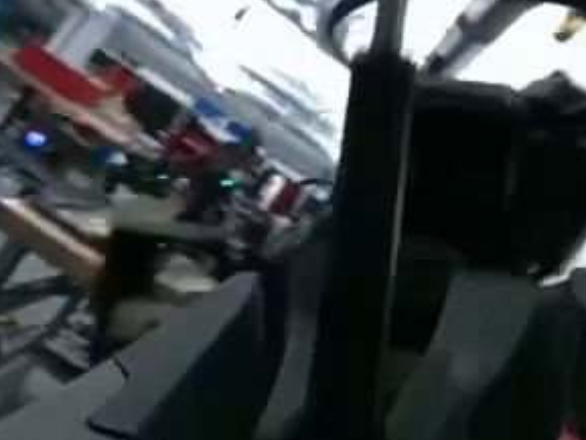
Please tell me whether the surface at 406,333 or the surface at 144,25 is farther from the camera. Answer in JSON.
Answer: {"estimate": "surface at 144,25"}
What's the difference between how far the surface at 195,19 is and how far the surface at 181,414 is from the camera? I need it in mm. Answer in JSON.
Answer: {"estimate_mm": 5031}
Is the surface at 116,112 less than 11000 mm away from where the picture was taken? Answer in JSON.
Answer: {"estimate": true}
